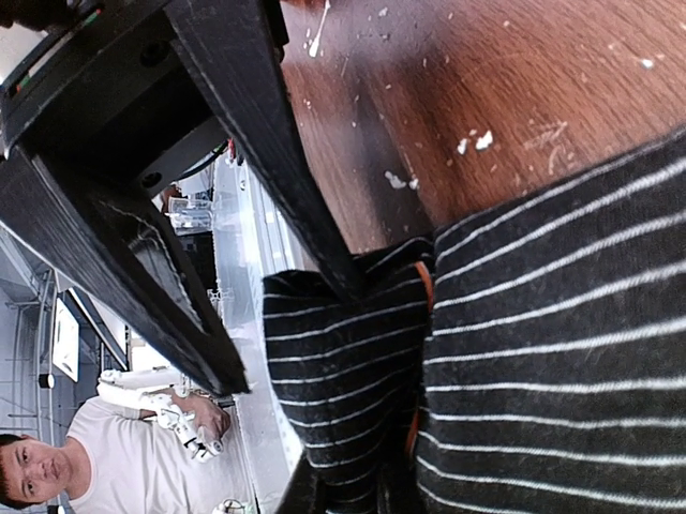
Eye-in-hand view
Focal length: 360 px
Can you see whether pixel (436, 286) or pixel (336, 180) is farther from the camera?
Pixel (336, 180)
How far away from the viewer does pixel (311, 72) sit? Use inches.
6.6 in
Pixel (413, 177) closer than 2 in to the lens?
No
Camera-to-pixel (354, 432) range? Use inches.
3.1 in
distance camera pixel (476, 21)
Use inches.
2.6 in
